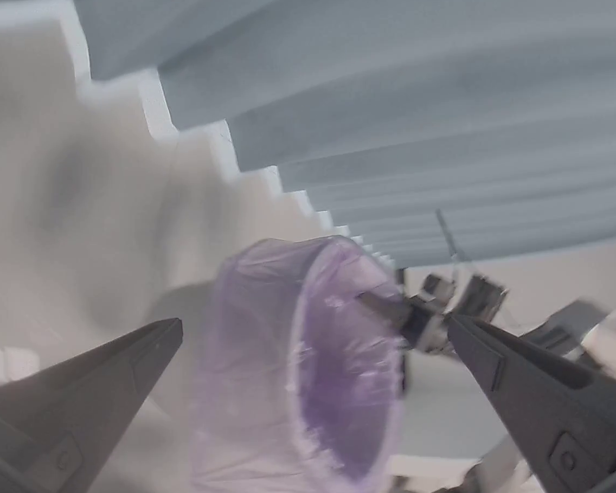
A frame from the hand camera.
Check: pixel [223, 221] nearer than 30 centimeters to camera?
no

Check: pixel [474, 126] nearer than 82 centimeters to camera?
yes

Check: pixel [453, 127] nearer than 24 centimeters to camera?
no

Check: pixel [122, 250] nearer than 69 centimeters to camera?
yes

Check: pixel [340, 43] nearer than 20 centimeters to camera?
no

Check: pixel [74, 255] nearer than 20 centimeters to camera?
no

